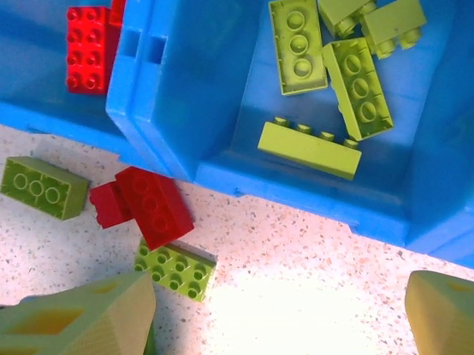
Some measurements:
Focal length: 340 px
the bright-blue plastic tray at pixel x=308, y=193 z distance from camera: 19.4 cm.
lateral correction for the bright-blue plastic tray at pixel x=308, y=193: Right.
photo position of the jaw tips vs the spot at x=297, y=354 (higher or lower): Higher.
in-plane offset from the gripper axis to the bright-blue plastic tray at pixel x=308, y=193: 1.8 cm to the right and 2.9 cm down.
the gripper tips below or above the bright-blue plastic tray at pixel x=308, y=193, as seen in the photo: Below.
